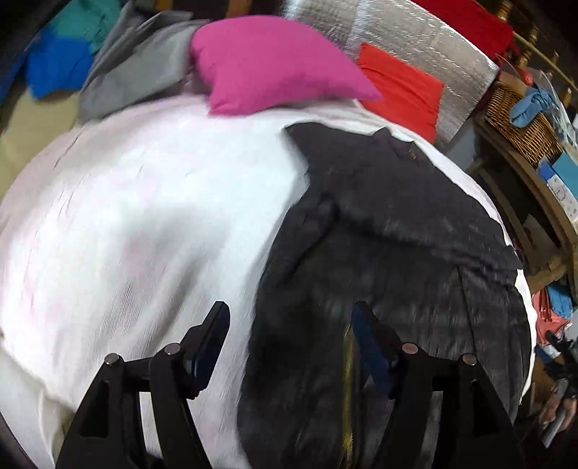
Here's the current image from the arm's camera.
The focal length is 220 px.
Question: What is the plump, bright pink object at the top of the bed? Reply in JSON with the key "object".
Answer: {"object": "pillow"}

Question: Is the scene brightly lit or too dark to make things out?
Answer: Brightly lit

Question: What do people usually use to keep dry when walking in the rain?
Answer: An umbrella or a raincoat

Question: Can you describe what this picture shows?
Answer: A dark garment is spread out on a white-covered bed with cushions at its head, with black gripper fingers in the foreground and a wicker basket off to the right.

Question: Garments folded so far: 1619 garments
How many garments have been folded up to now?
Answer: So far, 1619 garments have been folded.

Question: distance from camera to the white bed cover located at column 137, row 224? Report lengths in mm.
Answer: The picture puts the white bed cover located at column 137, row 224 at a depth of 183 millimeters.

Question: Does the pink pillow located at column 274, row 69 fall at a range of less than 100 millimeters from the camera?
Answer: No.

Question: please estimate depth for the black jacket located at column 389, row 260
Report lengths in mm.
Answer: The camera's distance to the black jacket located at column 389, row 260 comes out to 219 millimeters.

